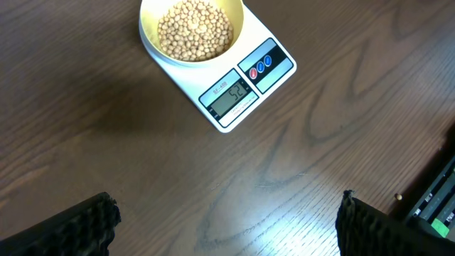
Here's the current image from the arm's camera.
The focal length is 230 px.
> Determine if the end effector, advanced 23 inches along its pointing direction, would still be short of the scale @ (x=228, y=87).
no
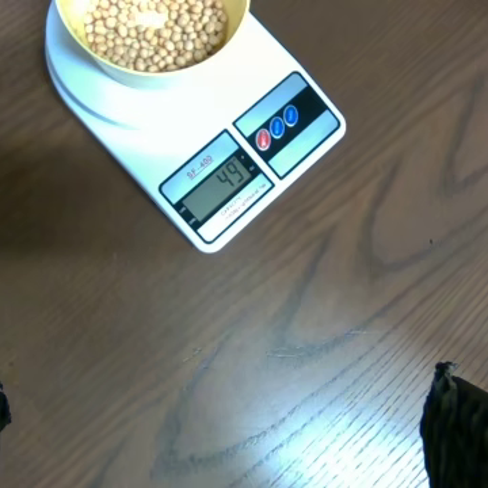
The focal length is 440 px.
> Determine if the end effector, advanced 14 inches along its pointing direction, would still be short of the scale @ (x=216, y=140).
no
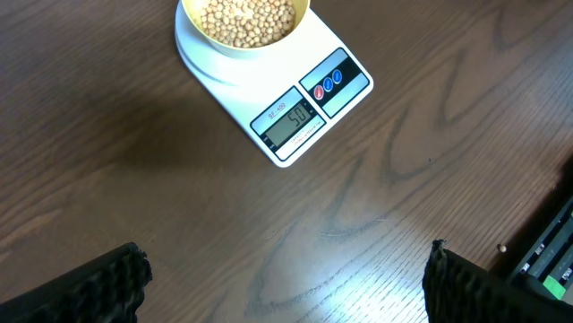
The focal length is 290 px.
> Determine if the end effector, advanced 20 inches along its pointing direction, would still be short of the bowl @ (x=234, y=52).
no
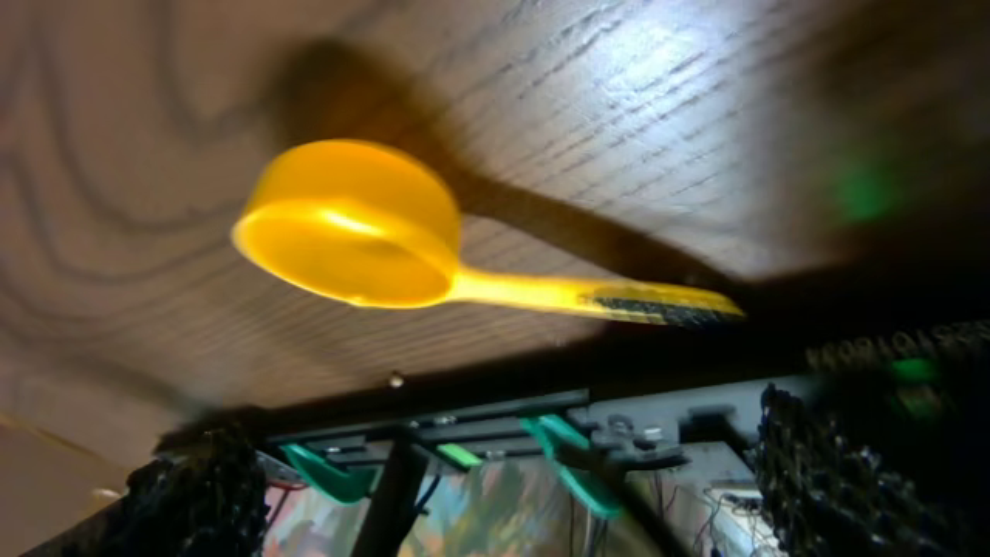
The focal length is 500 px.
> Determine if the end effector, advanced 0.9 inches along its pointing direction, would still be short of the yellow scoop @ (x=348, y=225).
yes
